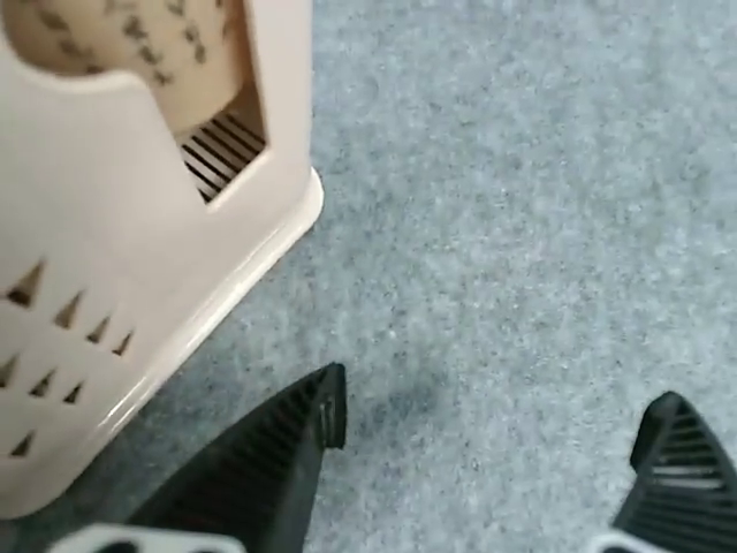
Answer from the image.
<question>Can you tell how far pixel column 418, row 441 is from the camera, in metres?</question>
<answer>0.16 m</answer>
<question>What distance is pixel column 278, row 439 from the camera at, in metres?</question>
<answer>0.10 m</answer>
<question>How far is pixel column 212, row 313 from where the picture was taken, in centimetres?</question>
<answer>16 cm</answer>
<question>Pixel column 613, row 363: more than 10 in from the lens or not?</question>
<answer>no</answer>
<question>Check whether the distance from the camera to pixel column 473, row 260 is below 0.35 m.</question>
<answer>yes</answer>
